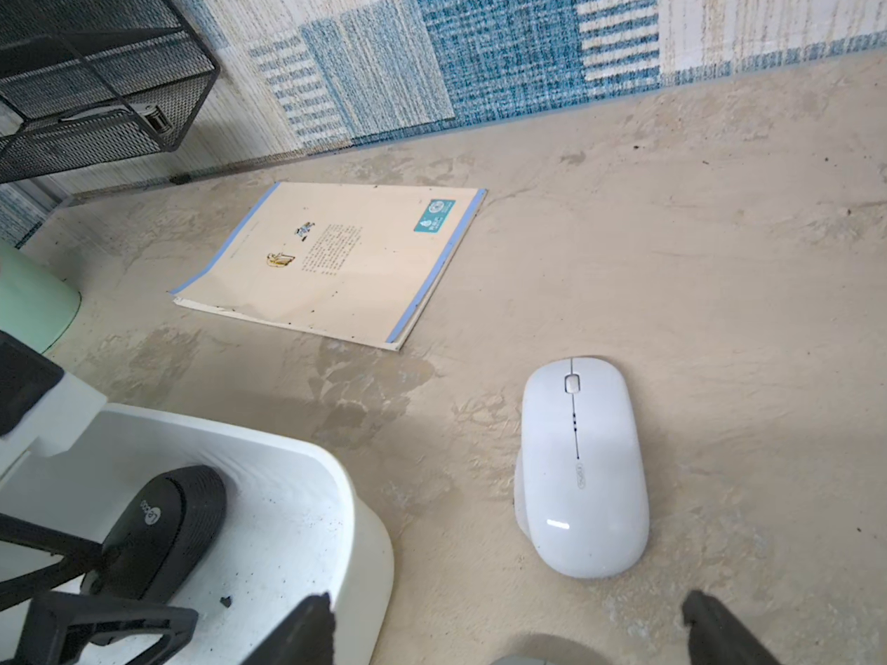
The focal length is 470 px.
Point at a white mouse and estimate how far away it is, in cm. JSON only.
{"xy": [579, 459], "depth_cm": 22.8}
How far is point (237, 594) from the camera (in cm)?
27.0
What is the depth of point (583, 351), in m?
0.299
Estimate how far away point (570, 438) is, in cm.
23.6
